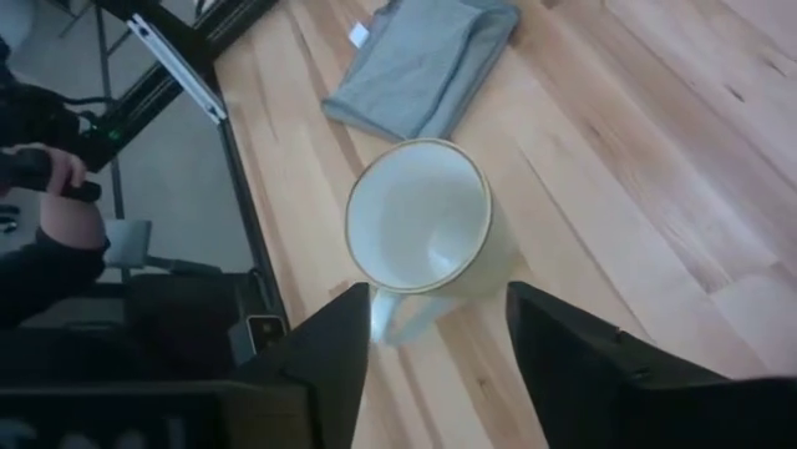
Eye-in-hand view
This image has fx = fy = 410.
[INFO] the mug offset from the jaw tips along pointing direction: 23cm
